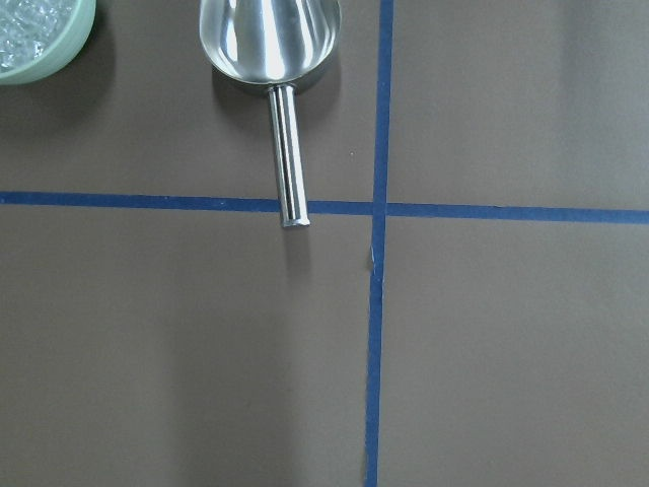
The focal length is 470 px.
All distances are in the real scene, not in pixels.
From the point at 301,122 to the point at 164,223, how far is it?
0.421 ft

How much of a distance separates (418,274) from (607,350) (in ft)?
0.494

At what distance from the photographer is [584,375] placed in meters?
0.346

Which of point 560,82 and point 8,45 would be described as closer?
point 8,45

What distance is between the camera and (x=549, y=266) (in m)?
0.347

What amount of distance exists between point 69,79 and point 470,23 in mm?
306

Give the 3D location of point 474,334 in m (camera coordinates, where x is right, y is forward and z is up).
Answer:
(0.110, 0.348, -0.068)

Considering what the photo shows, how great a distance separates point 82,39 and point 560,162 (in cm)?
35.5

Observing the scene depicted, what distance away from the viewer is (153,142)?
0.355 meters

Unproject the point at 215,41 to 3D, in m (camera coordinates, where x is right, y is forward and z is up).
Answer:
(-0.076, 0.321, 0.138)

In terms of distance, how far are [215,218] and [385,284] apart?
0.137 metres

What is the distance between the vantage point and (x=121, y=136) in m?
0.355

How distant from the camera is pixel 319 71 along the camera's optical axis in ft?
1.042

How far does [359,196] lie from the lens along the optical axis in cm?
35.1

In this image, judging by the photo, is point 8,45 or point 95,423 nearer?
point 8,45

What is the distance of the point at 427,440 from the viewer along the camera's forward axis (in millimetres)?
347

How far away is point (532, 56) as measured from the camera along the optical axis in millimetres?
350

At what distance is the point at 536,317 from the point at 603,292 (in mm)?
53

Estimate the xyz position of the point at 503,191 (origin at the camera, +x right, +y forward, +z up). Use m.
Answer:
(0.132, 0.349, 0.038)

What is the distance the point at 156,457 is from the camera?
0.351 metres
